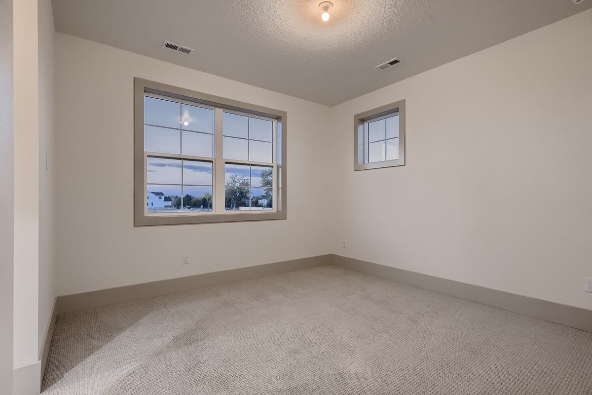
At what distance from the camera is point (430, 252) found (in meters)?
3.67

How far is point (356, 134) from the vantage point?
4660 mm

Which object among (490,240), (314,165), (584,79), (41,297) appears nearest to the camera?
(41,297)

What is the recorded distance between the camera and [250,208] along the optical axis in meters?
4.39

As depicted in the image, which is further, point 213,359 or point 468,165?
point 468,165

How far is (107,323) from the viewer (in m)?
2.62

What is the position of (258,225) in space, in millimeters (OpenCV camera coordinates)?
(-546, 416, 4258)

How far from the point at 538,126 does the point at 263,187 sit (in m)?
3.38

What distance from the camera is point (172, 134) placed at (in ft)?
12.0

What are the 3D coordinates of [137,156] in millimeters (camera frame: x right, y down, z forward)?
(-1781, -459, 3273)

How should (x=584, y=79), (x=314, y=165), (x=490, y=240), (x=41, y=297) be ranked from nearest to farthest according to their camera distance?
1. (x=41, y=297)
2. (x=584, y=79)
3. (x=490, y=240)
4. (x=314, y=165)

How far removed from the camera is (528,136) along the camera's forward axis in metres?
2.87

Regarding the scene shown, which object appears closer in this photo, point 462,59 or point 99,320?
point 99,320

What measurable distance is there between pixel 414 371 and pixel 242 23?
10.3 feet

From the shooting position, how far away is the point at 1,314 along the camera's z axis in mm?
1414

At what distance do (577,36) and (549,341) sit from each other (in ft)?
8.66

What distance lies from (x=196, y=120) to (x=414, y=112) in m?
2.90

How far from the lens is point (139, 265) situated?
10.7ft

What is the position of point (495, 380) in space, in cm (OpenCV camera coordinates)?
(123, 113, 179)

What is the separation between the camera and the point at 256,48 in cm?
316

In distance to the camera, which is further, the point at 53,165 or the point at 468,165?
the point at 468,165

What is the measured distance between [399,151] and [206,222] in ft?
9.16

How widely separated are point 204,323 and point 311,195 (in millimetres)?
2808
